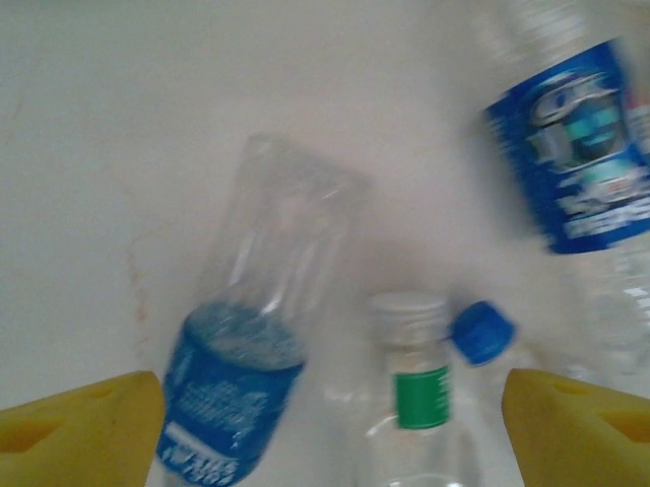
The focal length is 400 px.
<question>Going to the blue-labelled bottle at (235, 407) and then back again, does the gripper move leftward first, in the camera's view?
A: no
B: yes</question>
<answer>B: yes</answer>
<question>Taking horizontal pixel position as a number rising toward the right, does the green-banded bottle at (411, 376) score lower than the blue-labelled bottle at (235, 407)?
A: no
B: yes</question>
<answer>A: no</answer>
